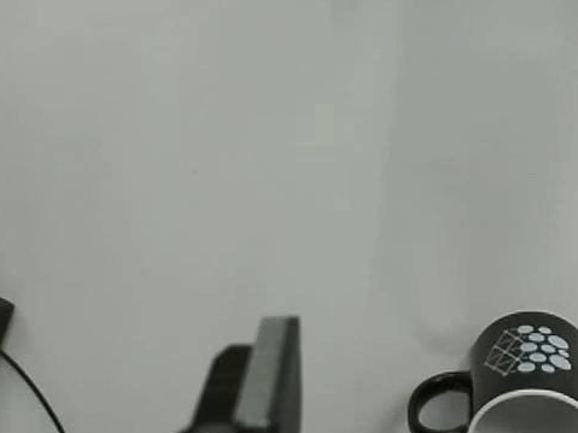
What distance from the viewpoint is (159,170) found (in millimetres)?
627

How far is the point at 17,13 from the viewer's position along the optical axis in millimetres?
611

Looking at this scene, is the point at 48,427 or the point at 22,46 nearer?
the point at 22,46

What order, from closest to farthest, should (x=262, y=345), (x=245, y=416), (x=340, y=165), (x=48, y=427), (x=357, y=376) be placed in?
(x=245, y=416), (x=262, y=345), (x=340, y=165), (x=357, y=376), (x=48, y=427)

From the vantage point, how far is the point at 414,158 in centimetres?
57.7

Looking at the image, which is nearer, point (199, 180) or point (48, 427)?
point (199, 180)

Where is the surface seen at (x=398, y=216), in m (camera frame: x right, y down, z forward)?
(0.075, 0.000, 0.595)

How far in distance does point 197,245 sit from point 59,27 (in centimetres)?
17.2

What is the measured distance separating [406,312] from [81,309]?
0.814 feet

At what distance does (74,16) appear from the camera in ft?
1.972

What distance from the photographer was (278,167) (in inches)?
23.77

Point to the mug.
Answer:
[536,358]

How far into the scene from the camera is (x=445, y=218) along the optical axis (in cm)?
58.7

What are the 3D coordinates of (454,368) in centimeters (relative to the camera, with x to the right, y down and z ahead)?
(11.9, 11.0, 62.6)

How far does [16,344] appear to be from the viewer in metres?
0.714

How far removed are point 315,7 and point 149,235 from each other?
0.207 metres

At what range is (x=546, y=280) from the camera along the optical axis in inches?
22.99

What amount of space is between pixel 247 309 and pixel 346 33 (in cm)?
21.5
